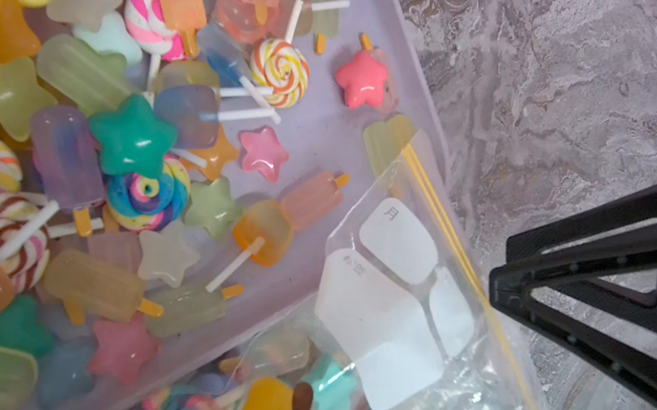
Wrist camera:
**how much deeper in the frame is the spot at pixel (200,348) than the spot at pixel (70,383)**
22 millimetres, approximately.

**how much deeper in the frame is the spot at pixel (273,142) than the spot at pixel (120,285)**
39 millimetres, approximately.

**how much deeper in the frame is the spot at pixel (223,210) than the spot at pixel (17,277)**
41 millimetres, approximately.

